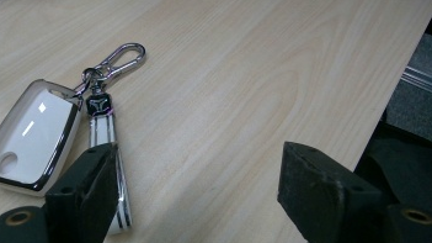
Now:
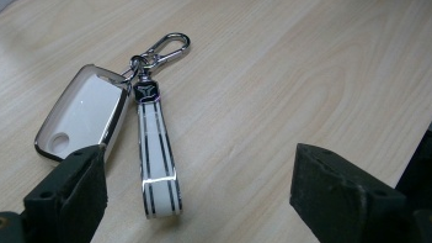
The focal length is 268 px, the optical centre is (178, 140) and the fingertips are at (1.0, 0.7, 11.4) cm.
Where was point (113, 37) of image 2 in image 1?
[67, 50]
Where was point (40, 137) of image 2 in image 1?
out of view
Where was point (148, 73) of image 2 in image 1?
[102, 85]
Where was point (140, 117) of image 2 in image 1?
[92, 133]
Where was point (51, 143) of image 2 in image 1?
out of view
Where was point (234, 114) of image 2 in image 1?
[189, 123]
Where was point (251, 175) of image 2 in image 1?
[205, 185]
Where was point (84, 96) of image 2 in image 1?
[34, 113]
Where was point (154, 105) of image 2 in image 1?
[107, 119]
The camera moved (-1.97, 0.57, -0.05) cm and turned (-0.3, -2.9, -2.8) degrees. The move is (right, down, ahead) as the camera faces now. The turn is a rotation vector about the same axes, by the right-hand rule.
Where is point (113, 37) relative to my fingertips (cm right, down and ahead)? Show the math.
Same point in image 1: (67, 50)
Lens distortion: small
Without the rotation = (67, 50) rotated by (0.3, 2.9, 2.8) degrees = (87, 45)
Shift in x = 87 - 113 = -26 px
Pixels from centre = 87 - 178 = -91 px
Depth = (focal length * move right - pixels from centre * move ahead) / shift = (268 * (-1.97) - (-91) * (-0.05)) / (-26) = (-527.96 - 4.55) / (-26) = -532.51 / (-26) = 20.5 cm
Right of the camera = (x - centre x) * depth / focal length = (113 - 178) * 20.5 / 268 = -5.0 cm
Down from the camera = (y - centre y) * depth / focal length = (37 - 140) * 20.5 / 268 = -7.9 cm
Offset = (right, down, depth) - fingertips = (-5.0, -7.9, 20.5) - (1.0, 0.7, 11.4) = (-6.0, -8.6, 9.1) cm
Between the fingers? no
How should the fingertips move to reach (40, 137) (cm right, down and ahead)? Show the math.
Same point in image 1: out of view, so can't triangulate
Depth by eye ≈ 14.9 cm
Right of the camera = (x - centre x) * depth / focal length = (40 - 178) * 14.9 / 268 = -7.7 cm
Down from the camera = (y - centre y) * depth / focal length = (137 - 140) * 14.9 / 268 = -0.2 cm
Offset = (right, down, depth) - fingertips = (-7.7, -0.2, 14.9) - (1.0, 0.7, 11.4) = (-8.7, -0.9, 3.5) cm
Between the fingers? no
